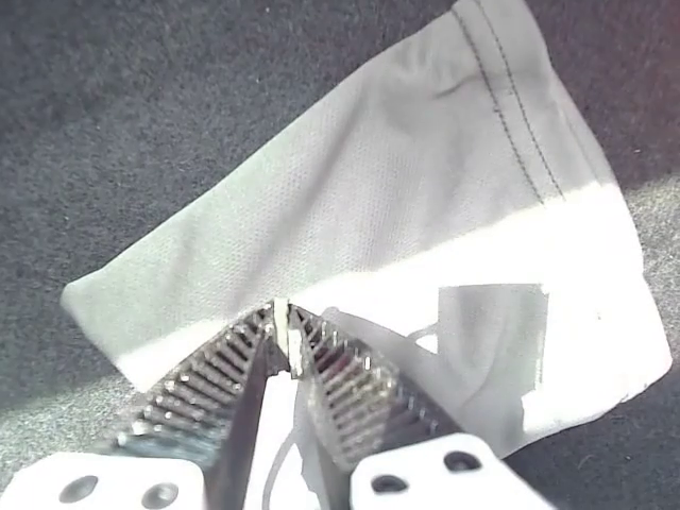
Camera-wise, the grey shirt at pixel (425, 213) or the surface at (41, 425), which is closer? Use a full sentence.
Between the grey shirt at pixel (425, 213) and the surface at (41, 425), the one closer to the camera is the grey shirt at pixel (425, 213).
Guess how far the surface at (30, 312) is from the lens. A rough figure will do. Use a full sentence.
The distance between the camera and the surface at (30, 312) comes out to 17 cm.
How far is the surface at (624, 414) from where the picture was taken? A rough figure will do. Use a full sentence.
Along the camera's viewing axis, the surface at (624, 414) is 18 cm out.
what is distance of the surface at (472, 250) to the camera
A rough figure will do. Use a full sentence.
From the lens, the surface at (472, 250) is about 16 cm away.
Depth of the surface at (303, 112) from the viewer? A rough figure will do. Tell me briefly.
The scene depth at the surface at (303, 112) is 16 cm.
Give me the range from the camera to the surface at (351, 301). A rough figure will do. Use a full sentence.
The picture puts the surface at (351, 301) at a depth of 16 cm.
